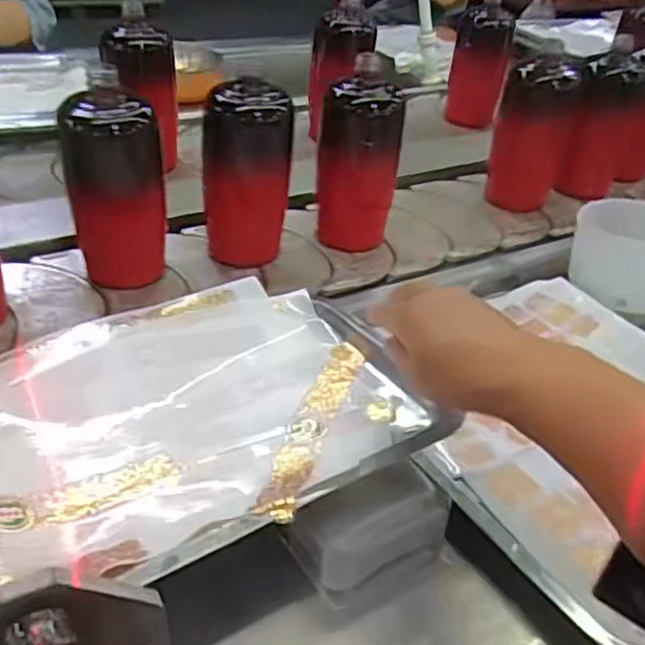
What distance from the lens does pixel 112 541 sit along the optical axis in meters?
0.37

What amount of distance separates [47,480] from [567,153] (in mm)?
731

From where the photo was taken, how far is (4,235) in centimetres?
67.0

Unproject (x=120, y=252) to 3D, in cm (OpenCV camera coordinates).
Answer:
(-18.3, -6.4, 61.3)

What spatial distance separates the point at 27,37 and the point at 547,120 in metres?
0.96

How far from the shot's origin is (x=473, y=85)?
1.07 metres

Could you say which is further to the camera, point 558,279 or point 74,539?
point 558,279

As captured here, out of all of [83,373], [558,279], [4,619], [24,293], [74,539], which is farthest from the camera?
[558,279]

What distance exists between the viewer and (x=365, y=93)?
64.9 cm

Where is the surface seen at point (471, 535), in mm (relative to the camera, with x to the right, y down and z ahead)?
(95, 137, 434)

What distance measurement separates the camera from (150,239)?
2.032 ft

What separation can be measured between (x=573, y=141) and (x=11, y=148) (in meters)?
0.71

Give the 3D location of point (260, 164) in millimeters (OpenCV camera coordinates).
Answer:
(-56, -145, 618)

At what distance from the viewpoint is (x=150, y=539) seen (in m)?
0.37

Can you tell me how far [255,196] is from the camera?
2.093 ft

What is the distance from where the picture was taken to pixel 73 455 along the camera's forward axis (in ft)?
1.38

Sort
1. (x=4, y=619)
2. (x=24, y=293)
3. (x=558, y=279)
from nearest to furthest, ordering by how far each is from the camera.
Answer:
(x=4, y=619) < (x=24, y=293) < (x=558, y=279)

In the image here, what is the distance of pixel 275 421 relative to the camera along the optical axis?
0.46 meters

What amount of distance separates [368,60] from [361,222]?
0.16 m

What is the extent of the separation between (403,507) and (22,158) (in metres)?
0.69

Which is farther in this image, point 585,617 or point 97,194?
point 97,194

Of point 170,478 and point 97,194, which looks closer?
point 170,478

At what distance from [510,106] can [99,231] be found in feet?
1.61
